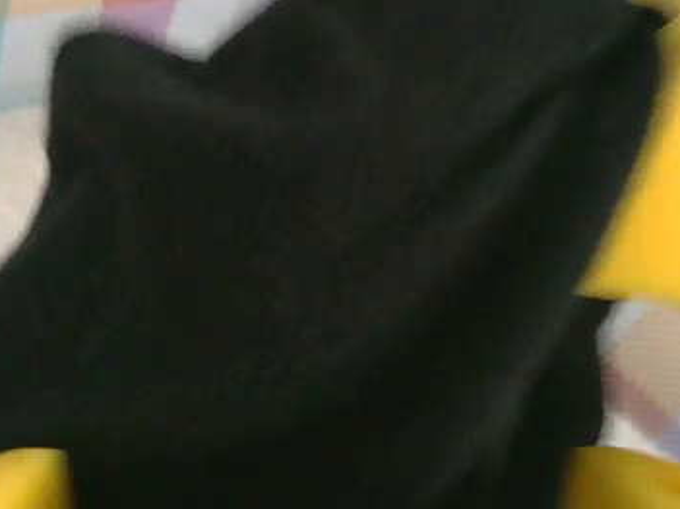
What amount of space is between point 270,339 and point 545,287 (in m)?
0.030

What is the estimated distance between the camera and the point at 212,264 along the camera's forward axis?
89mm

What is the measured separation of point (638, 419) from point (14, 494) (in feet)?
2.481

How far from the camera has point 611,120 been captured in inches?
3.07

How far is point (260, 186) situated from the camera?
87mm

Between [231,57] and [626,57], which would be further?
[231,57]

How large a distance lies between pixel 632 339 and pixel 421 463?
2.298ft

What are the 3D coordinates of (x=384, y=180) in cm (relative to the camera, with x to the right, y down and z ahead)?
(0.5, -0.8, 8.3)

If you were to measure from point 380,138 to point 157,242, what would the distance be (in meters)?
0.030

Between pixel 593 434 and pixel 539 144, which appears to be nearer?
pixel 539 144

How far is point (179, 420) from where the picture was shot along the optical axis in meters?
0.087

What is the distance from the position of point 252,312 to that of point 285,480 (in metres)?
0.019

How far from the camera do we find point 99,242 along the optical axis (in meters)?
0.095

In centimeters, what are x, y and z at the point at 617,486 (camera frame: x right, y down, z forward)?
(3.0, 2.5, 8.5)

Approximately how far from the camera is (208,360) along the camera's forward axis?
88 mm

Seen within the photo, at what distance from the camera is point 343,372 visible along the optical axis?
0.271ft

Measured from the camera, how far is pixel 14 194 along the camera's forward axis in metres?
0.539

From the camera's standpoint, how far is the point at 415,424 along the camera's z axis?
83 millimetres

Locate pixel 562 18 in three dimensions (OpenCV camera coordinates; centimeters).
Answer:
(2.4, -2.6, 8.3)

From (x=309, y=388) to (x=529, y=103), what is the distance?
0.126ft
